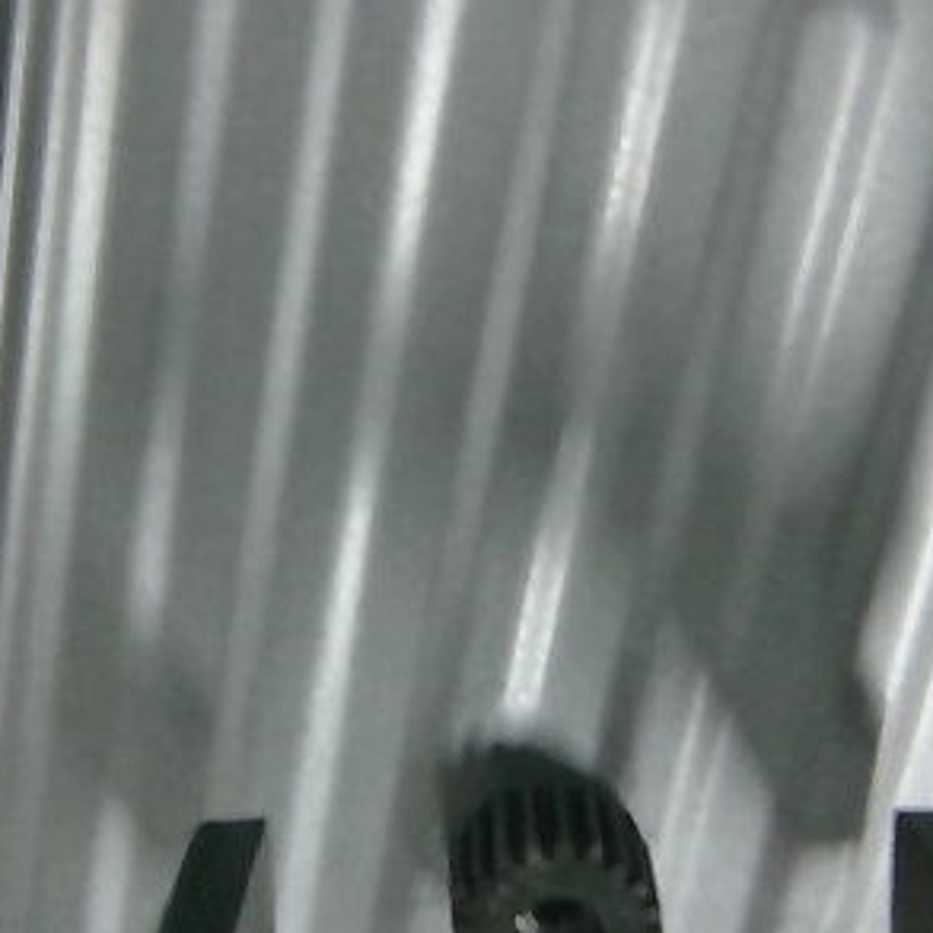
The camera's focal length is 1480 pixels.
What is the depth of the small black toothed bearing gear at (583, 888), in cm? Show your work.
Actual span ≈ 2.1 cm
Endpoints: (454, 907), (655, 879)
Apparent span = √((655 - 454)² + (907 - 879)²) = 203 px
Distance from the camera = focal length · actual span / apparent span = 1480 · 2.1 / 203 = 15.3 cm
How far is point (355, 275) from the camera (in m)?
0.14
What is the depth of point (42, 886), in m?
0.16
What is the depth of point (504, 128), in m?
0.14
